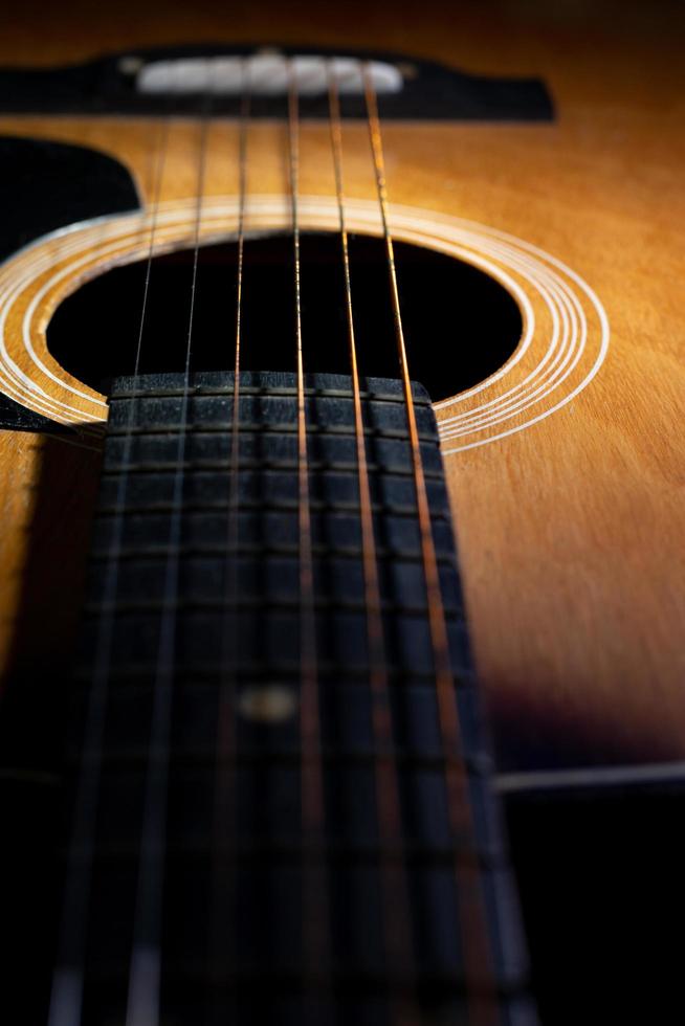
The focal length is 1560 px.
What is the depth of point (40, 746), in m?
0.22
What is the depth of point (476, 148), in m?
0.37
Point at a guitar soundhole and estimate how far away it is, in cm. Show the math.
Pixel: (428, 296)
Edge pixels: (51, 321), (516, 313)
Size in pixels = √((516 − 51)² + (321 − 313)²) = 465 px
Actual size ≈ 9.8 cm
Depth = focal length × actual size ÷ size in pixels = 1560 × 9.8 ÷ 465 = 32.9 cm
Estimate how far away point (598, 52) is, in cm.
42.4
